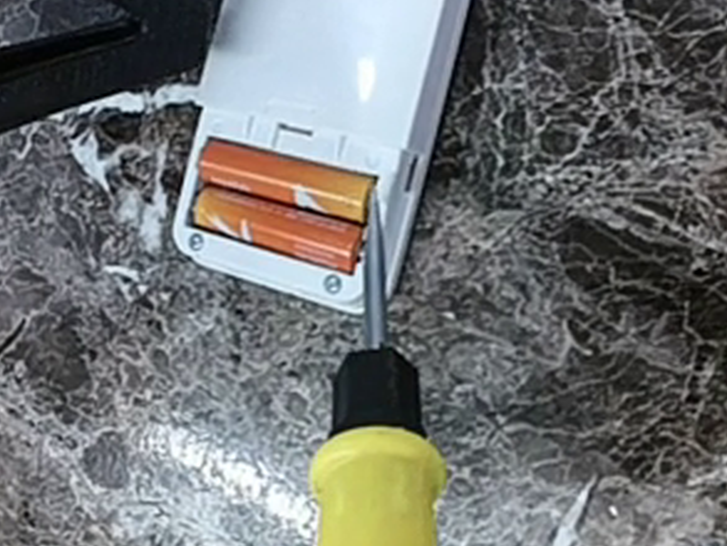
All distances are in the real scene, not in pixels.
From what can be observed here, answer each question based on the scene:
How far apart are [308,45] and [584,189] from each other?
0.066 metres

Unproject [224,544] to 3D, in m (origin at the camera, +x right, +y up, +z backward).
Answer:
(-0.035, -0.068, -0.203)

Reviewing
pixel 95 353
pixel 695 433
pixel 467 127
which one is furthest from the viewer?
pixel 95 353

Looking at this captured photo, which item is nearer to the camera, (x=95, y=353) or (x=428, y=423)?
(x=428, y=423)

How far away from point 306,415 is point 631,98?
0.101m

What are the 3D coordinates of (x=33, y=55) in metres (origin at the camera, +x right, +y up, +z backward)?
(-0.071, 0.046, -0.169)

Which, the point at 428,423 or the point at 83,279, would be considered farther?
the point at 83,279

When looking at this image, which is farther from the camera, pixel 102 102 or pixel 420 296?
pixel 102 102

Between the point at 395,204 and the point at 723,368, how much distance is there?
2.95 inches

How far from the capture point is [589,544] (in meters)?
0.168

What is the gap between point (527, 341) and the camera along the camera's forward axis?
0.175 meters

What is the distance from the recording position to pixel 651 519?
16.3 cm

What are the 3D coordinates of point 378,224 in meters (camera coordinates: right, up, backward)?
(0.003, 0.009, -0.165)

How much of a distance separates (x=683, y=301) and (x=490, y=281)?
0.134ft

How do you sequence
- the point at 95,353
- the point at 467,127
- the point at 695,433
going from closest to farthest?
the point at 695,433 → the point at 467,127 → the point at 95,353

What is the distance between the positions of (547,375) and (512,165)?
45mm

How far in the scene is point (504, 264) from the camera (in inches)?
6.99

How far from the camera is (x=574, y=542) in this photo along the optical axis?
0.554 ft

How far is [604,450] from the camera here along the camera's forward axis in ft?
0.550

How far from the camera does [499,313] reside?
0.582 feet

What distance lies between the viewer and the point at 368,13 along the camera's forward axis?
0.174 m

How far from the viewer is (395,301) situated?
18.7 cm

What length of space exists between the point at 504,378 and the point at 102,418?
10.9cm
